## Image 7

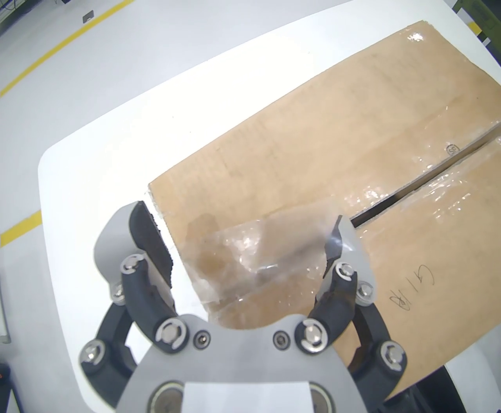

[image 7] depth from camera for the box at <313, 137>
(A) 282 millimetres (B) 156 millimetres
B
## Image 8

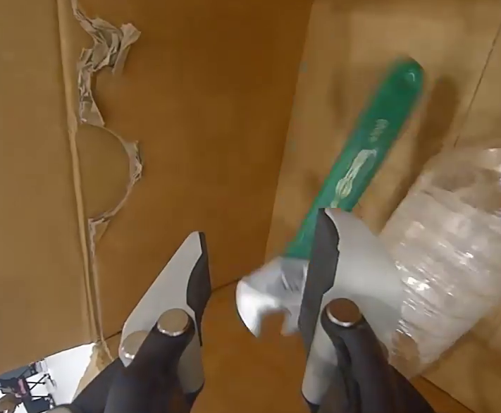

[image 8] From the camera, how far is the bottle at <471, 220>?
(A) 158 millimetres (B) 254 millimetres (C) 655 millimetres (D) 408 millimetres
A
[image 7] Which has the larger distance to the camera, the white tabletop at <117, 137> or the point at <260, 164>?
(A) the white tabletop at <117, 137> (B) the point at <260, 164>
A
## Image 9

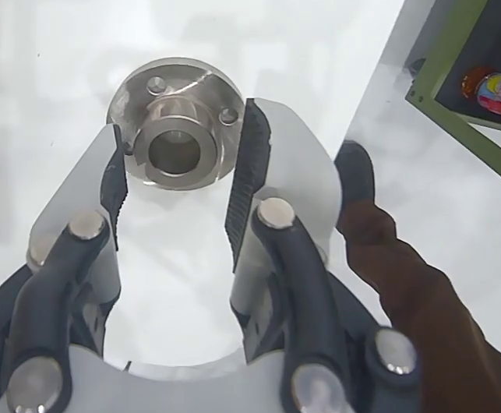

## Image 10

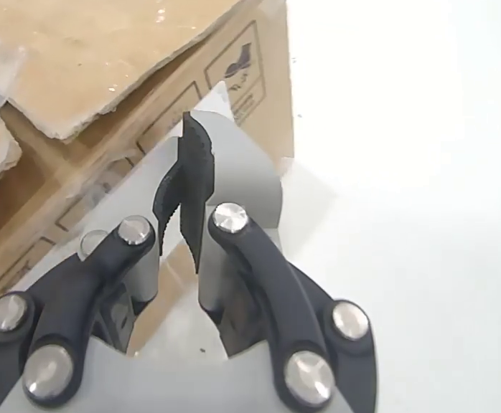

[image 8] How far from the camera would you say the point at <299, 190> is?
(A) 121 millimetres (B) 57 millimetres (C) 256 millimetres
C
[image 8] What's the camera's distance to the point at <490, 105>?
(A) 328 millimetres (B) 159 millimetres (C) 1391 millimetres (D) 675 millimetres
B
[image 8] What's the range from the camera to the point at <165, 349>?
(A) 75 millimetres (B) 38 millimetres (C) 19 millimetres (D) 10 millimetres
A
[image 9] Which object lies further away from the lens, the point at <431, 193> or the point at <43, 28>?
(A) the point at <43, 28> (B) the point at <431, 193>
B
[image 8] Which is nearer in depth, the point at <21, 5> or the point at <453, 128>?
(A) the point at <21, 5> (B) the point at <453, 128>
A
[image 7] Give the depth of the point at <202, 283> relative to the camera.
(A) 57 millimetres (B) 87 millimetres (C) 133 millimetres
C
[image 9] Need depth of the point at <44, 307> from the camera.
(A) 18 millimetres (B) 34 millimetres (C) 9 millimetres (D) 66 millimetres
D
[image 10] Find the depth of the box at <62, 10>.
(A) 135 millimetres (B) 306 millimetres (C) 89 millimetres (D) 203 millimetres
A
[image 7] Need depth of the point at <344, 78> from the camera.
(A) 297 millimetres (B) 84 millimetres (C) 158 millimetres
C
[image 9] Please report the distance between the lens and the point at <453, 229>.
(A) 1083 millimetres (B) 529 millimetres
A
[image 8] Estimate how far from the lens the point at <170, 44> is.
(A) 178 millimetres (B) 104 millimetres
A
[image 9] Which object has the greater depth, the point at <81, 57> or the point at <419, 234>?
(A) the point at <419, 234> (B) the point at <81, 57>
A
